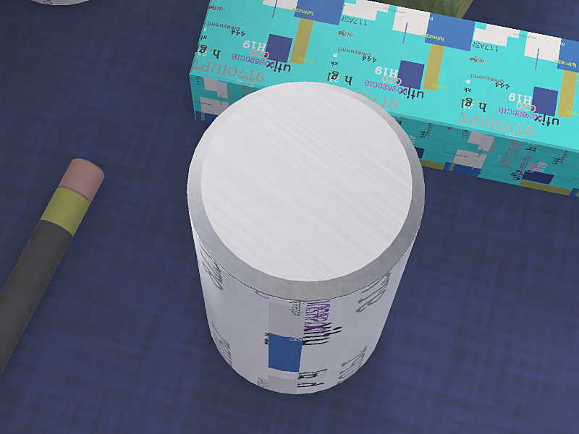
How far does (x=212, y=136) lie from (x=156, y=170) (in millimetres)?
132

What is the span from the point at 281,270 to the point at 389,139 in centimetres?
4.9

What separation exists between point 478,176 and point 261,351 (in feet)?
0.434

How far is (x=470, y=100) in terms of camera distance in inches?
16.03

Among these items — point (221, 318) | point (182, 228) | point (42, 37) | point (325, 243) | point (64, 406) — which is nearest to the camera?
point (325, 243)

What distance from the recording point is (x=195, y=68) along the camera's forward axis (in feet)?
1.345

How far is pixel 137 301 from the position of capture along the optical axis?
16.40 inches

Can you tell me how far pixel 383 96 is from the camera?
40.7 centimetres

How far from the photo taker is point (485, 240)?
429mm

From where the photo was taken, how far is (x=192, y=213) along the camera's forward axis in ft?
0.993

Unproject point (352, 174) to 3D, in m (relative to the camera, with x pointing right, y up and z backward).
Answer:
(0.017, 0.012, -0.304)

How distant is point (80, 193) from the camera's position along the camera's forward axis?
0.419 metres

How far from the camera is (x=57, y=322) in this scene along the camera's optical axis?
41.3cm

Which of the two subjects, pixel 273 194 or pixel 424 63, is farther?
pixel 424 63

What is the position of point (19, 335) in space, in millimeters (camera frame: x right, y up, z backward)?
(-98, -43, -403)

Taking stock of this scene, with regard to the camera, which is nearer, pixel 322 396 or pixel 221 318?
pixel 221 318

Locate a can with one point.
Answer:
(302, 231)
